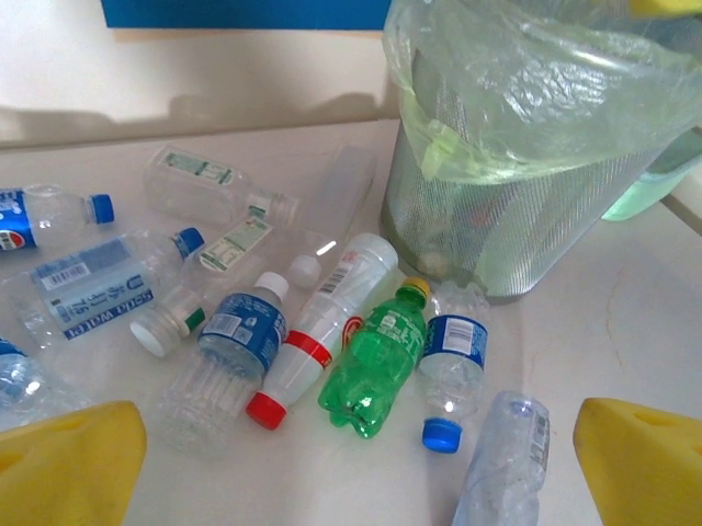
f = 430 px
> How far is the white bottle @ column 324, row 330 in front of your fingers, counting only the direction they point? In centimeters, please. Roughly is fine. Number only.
24
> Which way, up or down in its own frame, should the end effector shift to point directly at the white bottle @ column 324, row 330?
down
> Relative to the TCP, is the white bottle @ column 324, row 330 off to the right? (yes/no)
no
